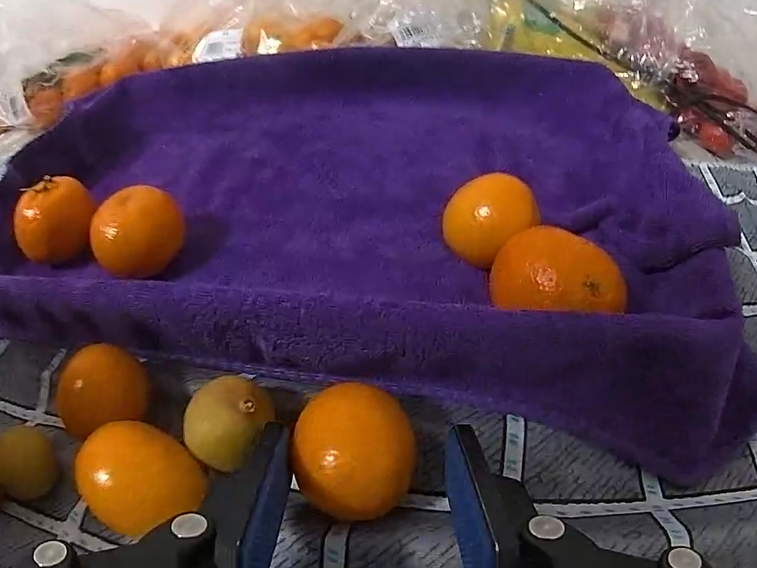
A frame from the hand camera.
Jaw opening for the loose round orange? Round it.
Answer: 3 cm
